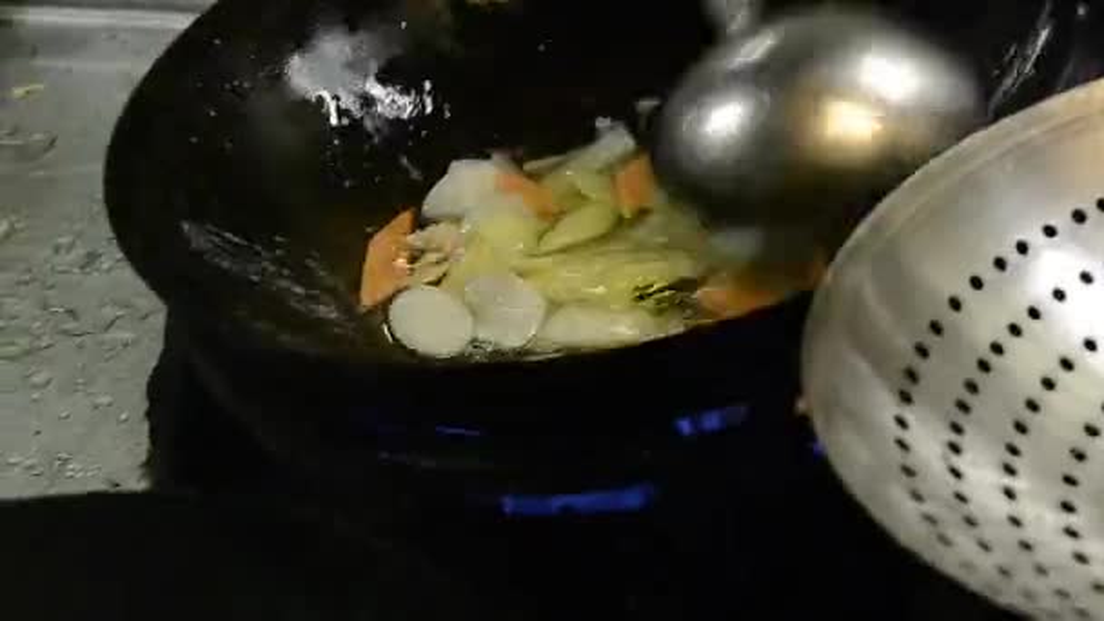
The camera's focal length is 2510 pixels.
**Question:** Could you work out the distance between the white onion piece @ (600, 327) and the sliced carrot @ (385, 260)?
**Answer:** Close to 108mm.

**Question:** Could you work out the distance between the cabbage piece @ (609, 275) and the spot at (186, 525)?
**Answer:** Close to 227mm.

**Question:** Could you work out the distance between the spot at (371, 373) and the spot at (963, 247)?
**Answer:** Close to 207mm.

